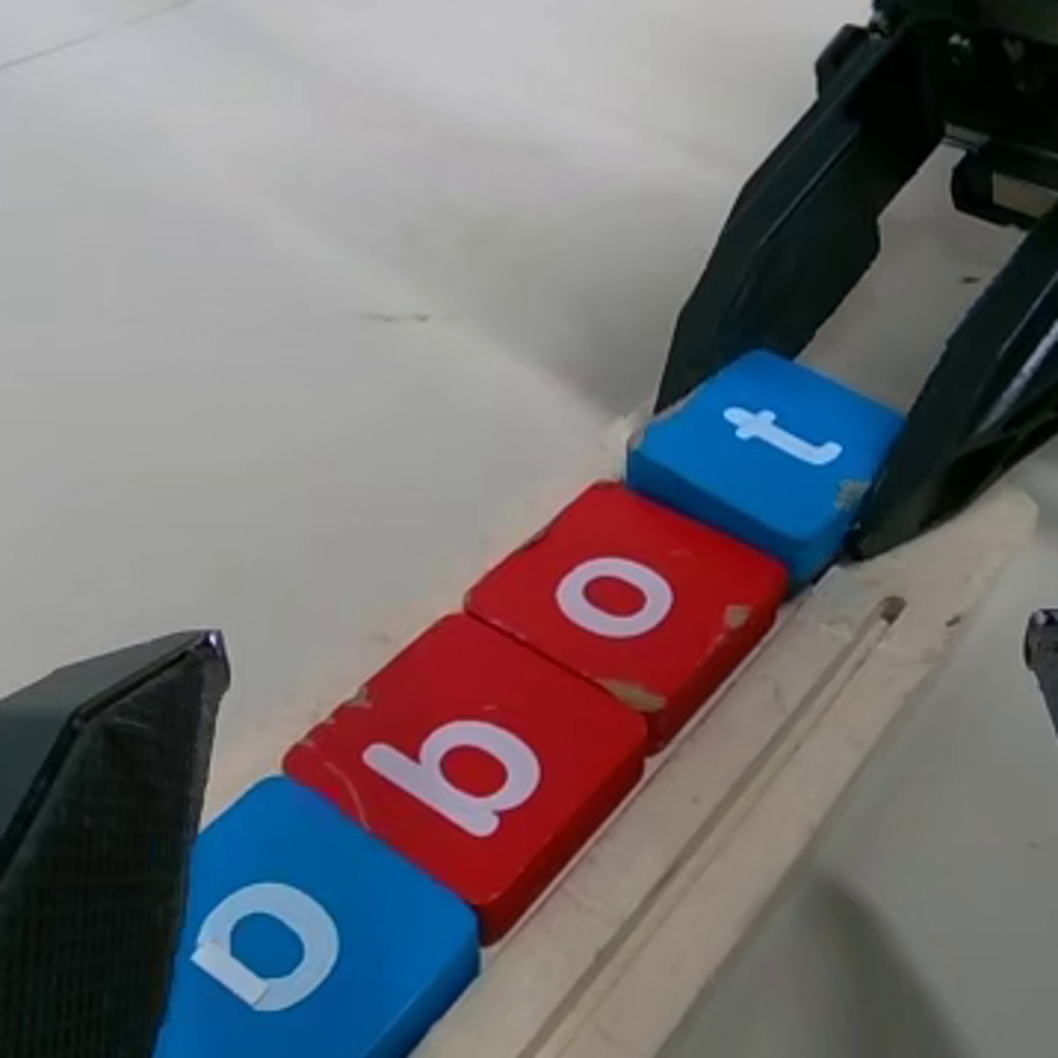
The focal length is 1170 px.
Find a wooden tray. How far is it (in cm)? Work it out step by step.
Position in the image: (752, 831)
Edges: (573, 866), (707, 982)
Size in the image = √((707 − 573)² + (982 − 866)²) = 177 px
True size ≈ 1.8 cm
Distance = focal length × true size / size in the image = 1170 × 1.8 / 177 = 11.9 cm
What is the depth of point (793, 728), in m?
0.138
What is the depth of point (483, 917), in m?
0.116
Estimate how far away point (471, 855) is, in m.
0.119
